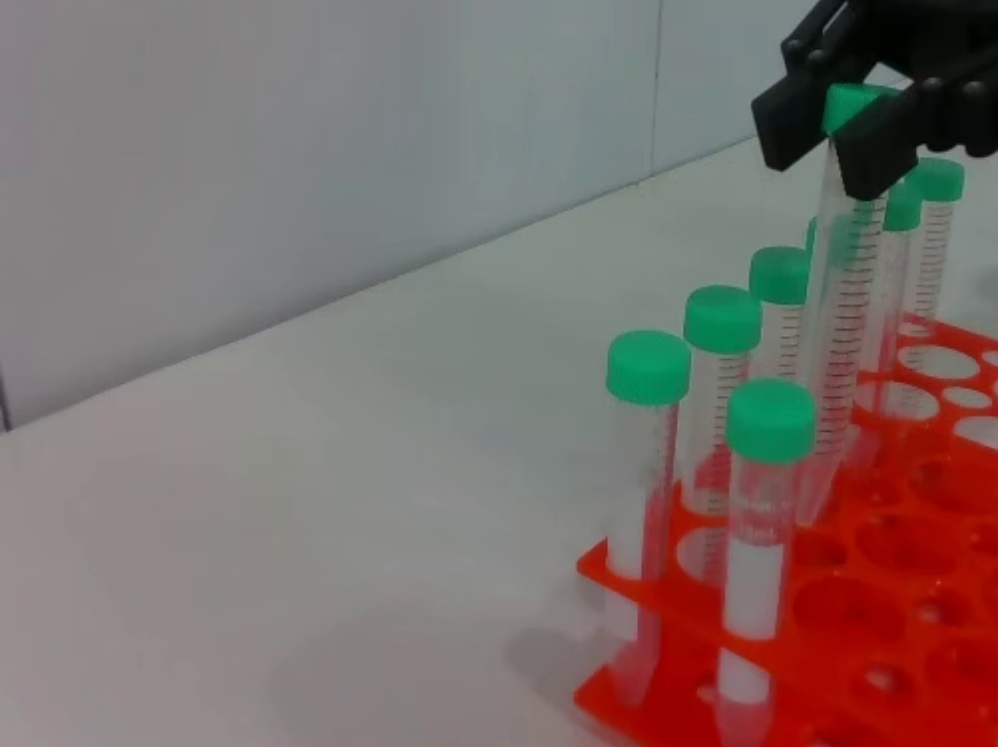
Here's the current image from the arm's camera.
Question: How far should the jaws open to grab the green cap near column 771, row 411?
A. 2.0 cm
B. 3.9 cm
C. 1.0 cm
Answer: A

